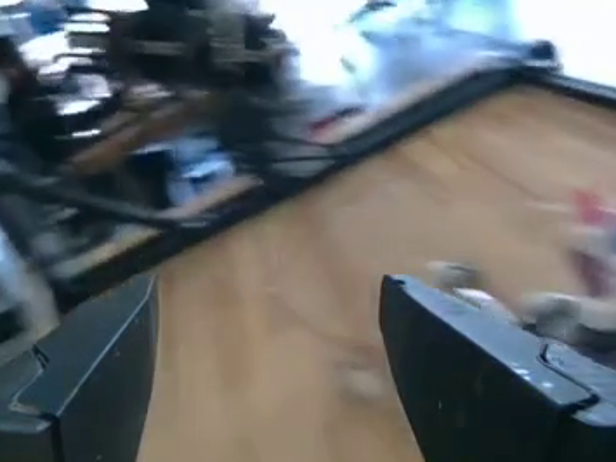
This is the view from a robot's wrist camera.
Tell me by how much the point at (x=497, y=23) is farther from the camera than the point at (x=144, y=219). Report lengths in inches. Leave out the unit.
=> 102.9
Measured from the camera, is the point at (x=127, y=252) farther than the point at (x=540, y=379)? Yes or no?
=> Yes
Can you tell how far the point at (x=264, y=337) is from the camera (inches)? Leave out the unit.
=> 21.9
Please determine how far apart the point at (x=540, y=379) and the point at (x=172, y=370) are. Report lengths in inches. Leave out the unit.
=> 21.4
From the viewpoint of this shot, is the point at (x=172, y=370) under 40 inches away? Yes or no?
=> Yes
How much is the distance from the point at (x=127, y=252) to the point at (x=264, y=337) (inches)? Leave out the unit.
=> 14.7
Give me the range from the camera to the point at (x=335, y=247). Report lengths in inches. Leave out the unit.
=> 25.3
